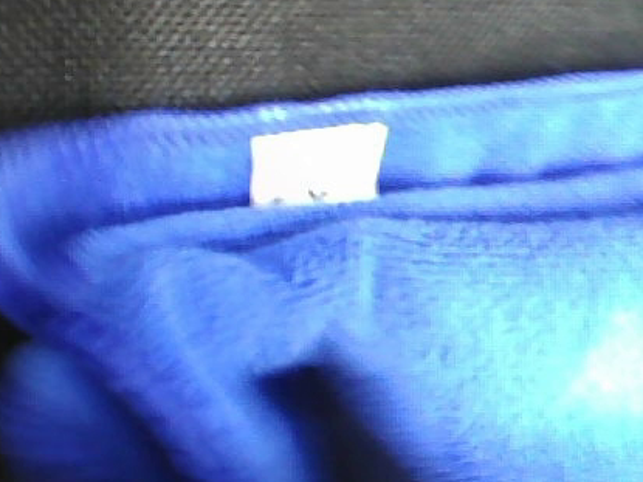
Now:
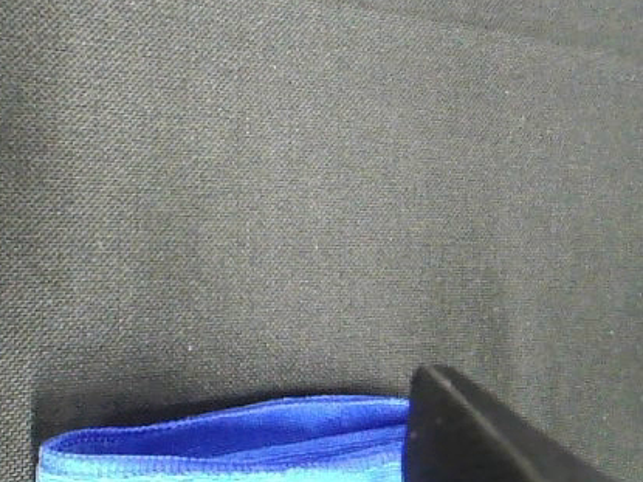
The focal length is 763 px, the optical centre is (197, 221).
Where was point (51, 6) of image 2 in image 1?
out of view
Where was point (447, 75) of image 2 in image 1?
out of view
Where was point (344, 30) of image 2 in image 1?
out of view
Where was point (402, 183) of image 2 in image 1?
out of view
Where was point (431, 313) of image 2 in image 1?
out of view
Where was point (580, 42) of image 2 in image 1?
out of view
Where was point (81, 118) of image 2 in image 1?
out of view
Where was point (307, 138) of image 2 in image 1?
out of view
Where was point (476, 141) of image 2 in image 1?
out of view
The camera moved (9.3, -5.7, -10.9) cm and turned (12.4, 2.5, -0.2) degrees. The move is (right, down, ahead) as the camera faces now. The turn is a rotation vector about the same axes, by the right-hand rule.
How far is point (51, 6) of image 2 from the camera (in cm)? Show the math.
Same point in image 1: out of view, so can't triangulate
Depth by eye ≈ 26.1 cm
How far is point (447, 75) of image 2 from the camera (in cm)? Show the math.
Same point in image 1: out of view, so can't triangulate
Depth by eye ≈ 34.0 cm
